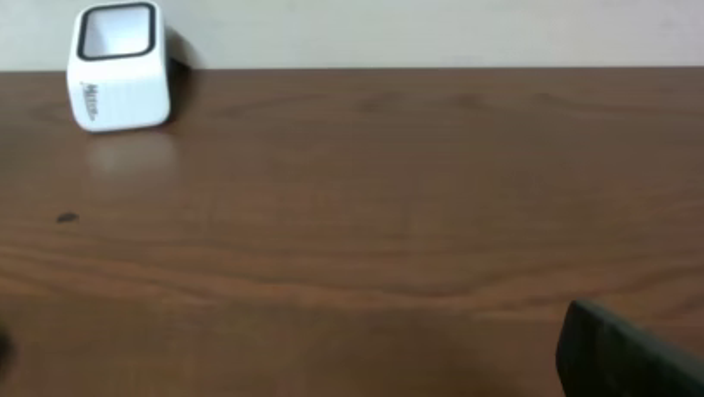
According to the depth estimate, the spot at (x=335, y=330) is 12 in from the camera.
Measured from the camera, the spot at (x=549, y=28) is 23 in away.
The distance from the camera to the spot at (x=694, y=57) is 24 in.
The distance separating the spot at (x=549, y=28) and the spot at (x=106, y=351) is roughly 20 in.
